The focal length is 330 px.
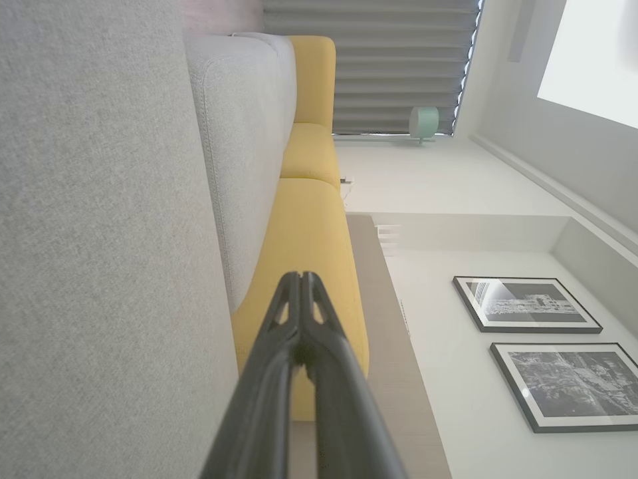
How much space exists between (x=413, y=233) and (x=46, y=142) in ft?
7.133

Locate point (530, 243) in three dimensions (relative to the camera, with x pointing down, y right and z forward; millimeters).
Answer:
(26, 1419, 2249)

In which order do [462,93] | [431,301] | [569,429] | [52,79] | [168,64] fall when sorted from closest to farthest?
[52,79] → [168,64] → [569,429] → [431,301] → [462,93]

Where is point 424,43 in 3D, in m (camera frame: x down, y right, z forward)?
(-1.985, 1.063, 3.394)

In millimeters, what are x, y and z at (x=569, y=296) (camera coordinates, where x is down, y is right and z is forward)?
(321, 1408, 1863)

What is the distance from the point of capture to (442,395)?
1315 mm

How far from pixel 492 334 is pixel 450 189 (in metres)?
1.208

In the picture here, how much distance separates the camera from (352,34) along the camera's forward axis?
3.331 m

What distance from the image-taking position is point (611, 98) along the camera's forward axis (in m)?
2.206

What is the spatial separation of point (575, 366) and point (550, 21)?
9.232 feet

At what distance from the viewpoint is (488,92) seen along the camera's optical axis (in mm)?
3628

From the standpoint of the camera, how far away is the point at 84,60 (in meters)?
0.170

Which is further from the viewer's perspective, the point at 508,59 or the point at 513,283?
the point at 508,59

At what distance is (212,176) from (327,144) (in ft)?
6.018

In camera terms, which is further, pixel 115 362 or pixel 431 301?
pixel 431 301

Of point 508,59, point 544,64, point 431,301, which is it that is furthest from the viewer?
point 508,59

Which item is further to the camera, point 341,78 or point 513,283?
point 341,78

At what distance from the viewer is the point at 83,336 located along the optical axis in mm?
168

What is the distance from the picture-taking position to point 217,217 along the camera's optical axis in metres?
0.611

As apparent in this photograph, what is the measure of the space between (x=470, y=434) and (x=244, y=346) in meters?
0.971

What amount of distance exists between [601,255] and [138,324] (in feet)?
8.055

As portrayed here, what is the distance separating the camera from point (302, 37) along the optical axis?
260.6 cm

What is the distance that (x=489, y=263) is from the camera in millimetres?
2154
